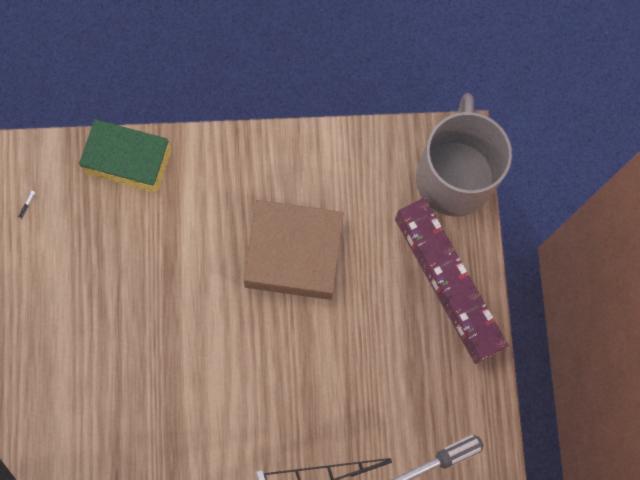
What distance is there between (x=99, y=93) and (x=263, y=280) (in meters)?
1.07

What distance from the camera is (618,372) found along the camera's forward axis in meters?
1.50

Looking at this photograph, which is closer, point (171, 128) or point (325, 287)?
point (325, 287)

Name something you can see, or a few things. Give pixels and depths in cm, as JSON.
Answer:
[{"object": "mug", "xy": [463, 162], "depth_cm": 113.3}, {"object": "sponge", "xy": [125, 156], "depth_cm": 109.0}]

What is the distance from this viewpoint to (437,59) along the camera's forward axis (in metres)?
2.03

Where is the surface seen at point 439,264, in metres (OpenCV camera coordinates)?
(0.131, 0.027, 1.065)

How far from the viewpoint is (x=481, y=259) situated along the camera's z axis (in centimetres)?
111.0

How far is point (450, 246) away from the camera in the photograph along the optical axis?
3.511 feet

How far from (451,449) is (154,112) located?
4.062 feet

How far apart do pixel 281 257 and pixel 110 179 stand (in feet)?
0.73

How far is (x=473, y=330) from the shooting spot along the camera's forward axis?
3.440 feet

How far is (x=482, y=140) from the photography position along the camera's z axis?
110.4 centimetres

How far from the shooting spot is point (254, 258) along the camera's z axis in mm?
1060

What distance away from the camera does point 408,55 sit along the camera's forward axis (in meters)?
2.03

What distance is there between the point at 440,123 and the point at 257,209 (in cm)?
22.1

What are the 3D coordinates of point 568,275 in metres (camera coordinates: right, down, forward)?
(0.446, 0.064, 1.741)

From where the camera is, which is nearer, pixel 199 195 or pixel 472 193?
pixel 472 193

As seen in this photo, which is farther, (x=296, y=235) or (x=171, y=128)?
(x=171, y=128)
